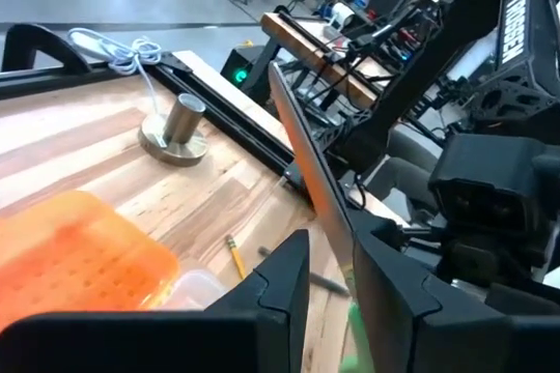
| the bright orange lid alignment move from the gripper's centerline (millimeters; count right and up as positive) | (-228, -106) |
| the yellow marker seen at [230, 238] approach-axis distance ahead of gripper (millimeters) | 292 |
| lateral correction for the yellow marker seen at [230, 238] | left |
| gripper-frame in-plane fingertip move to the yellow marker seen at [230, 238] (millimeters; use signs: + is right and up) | (-108, -154) |
